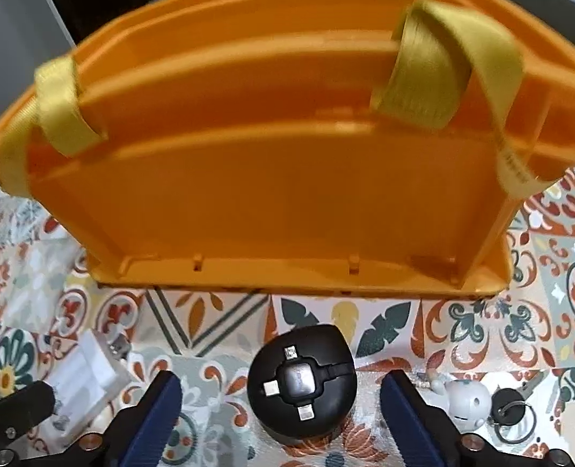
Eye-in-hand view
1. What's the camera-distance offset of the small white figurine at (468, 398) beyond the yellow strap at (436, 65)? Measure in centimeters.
5.2 centimetres, approximately.
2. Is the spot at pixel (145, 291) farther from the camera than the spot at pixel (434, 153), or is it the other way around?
It would be the spot at pixel (145, 291).
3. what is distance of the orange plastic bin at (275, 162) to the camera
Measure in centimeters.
Somewhere near 12.1 centimetres.
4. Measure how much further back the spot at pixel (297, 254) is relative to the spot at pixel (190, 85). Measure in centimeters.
Close to 9.8 centimetres.
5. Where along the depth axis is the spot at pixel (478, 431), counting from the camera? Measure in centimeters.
13.0 centimetres or so.
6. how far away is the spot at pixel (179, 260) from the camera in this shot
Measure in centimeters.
The depth is 20.6 centimetres.
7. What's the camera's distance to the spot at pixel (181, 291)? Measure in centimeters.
The spot at pixel (181, 291) sits about 21.1 centimetres away.
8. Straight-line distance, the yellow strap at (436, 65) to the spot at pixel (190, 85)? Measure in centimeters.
approx 6.9 centimetres
